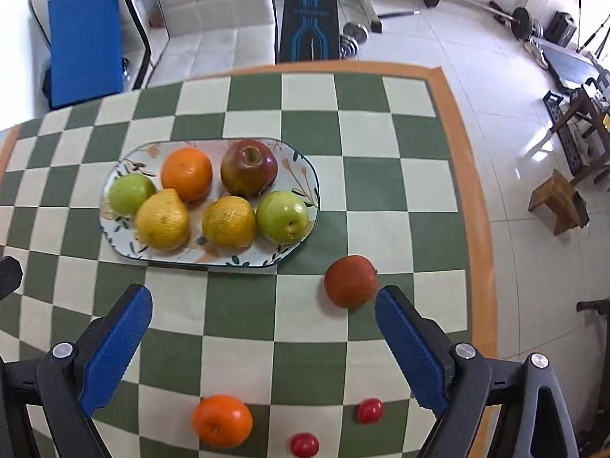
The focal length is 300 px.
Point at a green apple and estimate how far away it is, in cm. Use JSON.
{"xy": [282, 213], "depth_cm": 29.1}
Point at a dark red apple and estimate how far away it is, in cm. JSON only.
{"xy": [249, 165], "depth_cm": 31.2}
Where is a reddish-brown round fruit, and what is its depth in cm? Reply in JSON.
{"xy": [351, 277], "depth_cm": 27.3}
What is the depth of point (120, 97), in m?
0.464
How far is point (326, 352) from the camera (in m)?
0.292
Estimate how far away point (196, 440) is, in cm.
26.4
